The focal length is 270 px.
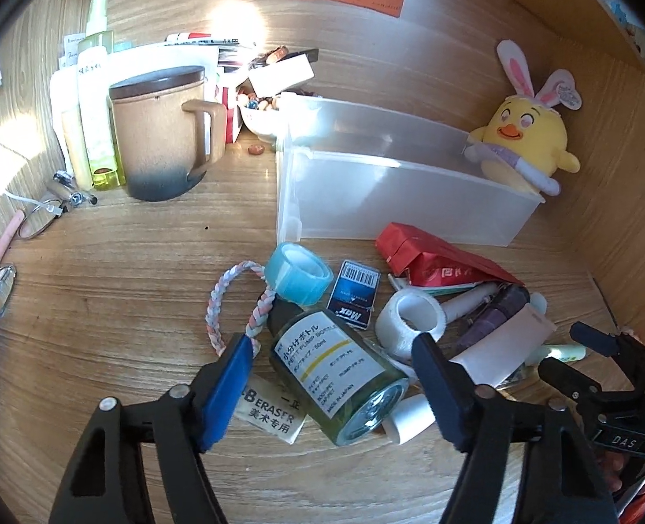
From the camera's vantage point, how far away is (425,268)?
163mm

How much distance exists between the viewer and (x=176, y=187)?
0.697 ft

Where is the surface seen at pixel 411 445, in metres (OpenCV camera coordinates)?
(0.046, 0.097, 0.113)

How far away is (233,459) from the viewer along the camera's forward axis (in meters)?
0.098

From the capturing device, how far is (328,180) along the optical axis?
166mm

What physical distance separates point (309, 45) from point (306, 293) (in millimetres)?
351

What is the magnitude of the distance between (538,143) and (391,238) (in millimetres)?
315

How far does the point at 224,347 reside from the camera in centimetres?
13.7

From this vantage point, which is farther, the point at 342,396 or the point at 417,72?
the point at 417,72

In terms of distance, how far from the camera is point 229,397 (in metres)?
0.080

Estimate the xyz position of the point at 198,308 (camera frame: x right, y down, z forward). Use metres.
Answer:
(-0.077, 0.028, 0.153)

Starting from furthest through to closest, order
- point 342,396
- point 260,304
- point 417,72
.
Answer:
point 417,72 > point 260,304 > point 342,396

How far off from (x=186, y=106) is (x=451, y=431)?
0.808 feet

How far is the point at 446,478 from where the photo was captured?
0.323ft

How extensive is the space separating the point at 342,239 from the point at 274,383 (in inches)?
4.98

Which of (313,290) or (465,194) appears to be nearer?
(313,290)

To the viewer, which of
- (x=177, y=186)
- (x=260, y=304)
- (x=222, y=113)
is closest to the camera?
(x=260, y=304)

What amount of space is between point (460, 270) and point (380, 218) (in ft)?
0.235

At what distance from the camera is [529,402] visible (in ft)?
0.431

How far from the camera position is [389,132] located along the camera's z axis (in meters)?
0.297

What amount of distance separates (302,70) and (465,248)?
0.272 meters

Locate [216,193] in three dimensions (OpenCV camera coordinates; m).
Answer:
(-0.100, -0.065, 0.236)

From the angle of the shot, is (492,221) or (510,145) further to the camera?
(510,145)
